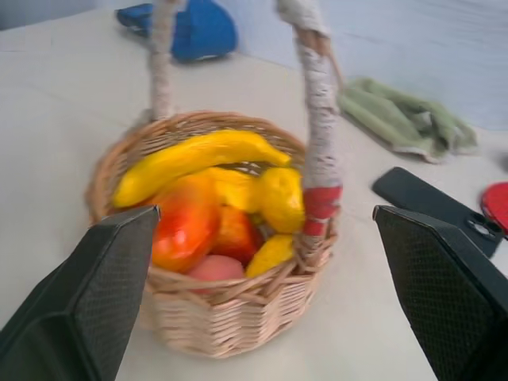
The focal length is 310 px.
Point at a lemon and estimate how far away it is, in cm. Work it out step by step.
Pixel: (279, 188)
Edge pixels: (277, 167), (283, 233)
Span in the image = sqrt((283 - 277)^2 + (233 - 167)^2) = 66 px
True span: about 5.9 cm
Depth = focal length * true span / span in the image = 310 * 5.9 / 66 = 27.7 cm
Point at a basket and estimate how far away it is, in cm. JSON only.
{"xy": [221, 323], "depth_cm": 17.9}
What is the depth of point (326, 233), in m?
0.183
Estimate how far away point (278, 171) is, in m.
0.276
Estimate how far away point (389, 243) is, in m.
0.092
